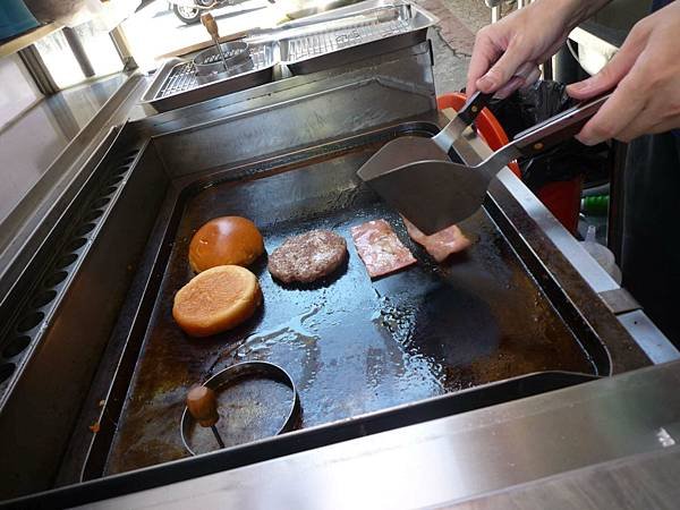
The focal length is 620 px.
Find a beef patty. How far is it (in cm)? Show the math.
Location: (307, 256)
Edge pixels: (269, 269), (346, 244)
Span in pixels = √((346 - 269)² + (269 - 244)²) = 81 px
Real span ≈ 9.4 cm
Distance = focal length × real span / span in pixels = 620 × 9.4 / 81 = 72.0 cm
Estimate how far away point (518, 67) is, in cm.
65.7
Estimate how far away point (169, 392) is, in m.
0.62
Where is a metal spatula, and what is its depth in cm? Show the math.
Location: (459, 183)
Edge pixels: (384, 198), (609, 94)
Span in pixels = √((609 - 384)² + (198 - 94)²) = 248 px
Real span ≈ 24.7 cm
Distance = focal length × real span / span in pixels = 620 × 24.7 / 248 = 61.8 cm
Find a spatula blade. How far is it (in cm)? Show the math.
Location: (432, 193)
Edge pixels: (359, 176), (483, 196)
Span in pixels = √((483 - 359)² + (196 - 176)²) = 126 px
Real span ≈ 12.6 cm
Distance = focal length × real span / span in pixels = 620 × 12.6 / 126 = 62.0 cm
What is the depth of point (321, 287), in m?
0.72
